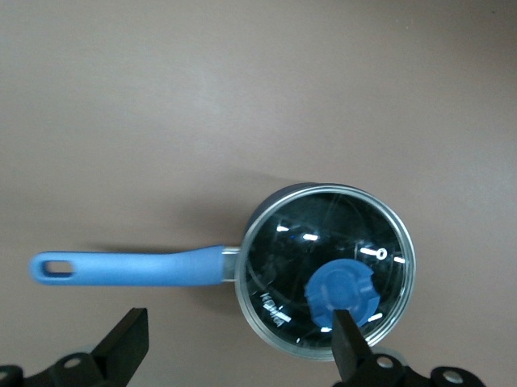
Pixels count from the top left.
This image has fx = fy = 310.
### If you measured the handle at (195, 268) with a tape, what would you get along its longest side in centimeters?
16.6 cm

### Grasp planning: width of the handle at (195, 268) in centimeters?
2.8 cm

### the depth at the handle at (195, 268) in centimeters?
28.7 cm

